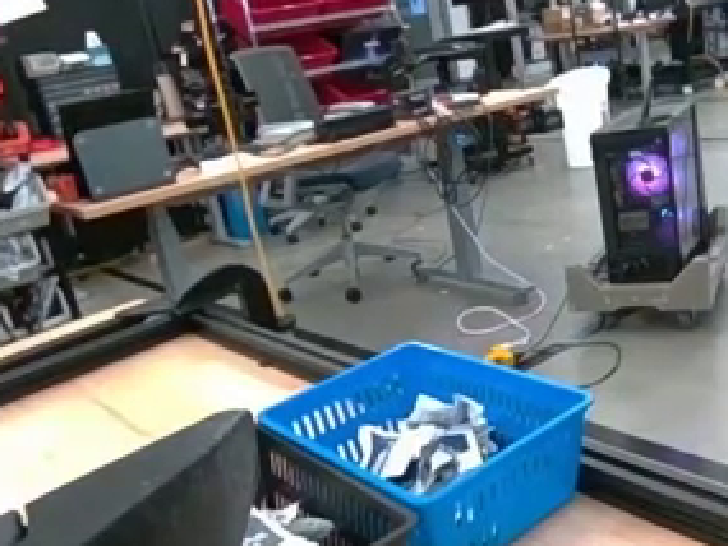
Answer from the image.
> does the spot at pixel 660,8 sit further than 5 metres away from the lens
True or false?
false
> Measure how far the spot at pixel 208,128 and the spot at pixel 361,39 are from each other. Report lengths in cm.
71.7
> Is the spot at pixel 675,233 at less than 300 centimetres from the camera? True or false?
true
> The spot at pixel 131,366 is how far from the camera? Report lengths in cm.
79.0
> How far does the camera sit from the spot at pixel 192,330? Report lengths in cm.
87.5
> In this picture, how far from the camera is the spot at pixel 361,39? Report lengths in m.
3.425
